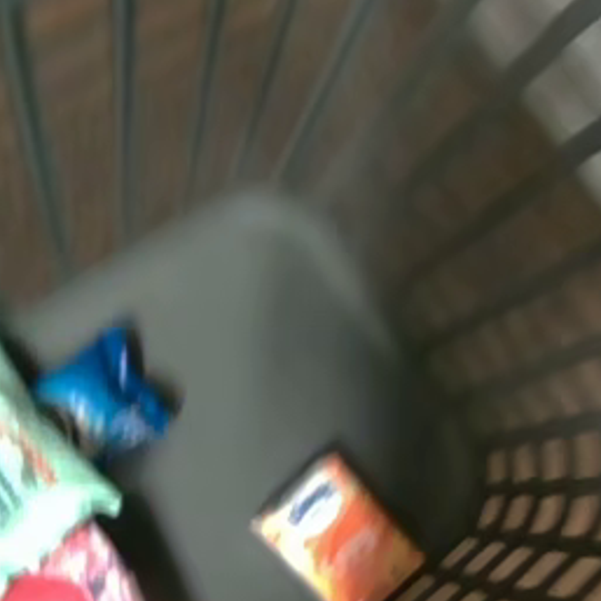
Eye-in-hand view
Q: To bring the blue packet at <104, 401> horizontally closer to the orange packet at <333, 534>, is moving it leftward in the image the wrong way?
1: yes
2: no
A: 1: yes
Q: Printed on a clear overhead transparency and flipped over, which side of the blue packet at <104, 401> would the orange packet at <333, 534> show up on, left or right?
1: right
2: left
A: 2: left
